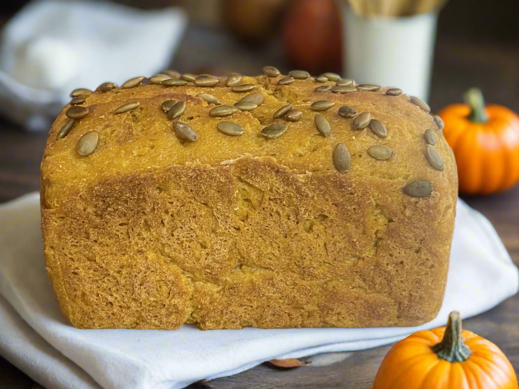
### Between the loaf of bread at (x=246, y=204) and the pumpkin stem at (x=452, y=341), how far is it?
The vector from the pumpkin stem at (x=452, y=341) to the loaf of bread at (x=246, y=204) has a length of 112 mm.

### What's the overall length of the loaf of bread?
The true length of the loaf of bread, not its pixel size, is 193 mm.

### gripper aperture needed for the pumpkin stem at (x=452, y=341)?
To fit around the pumpkin stem at (x=452, y=341), the fingers should spread 15 mm.

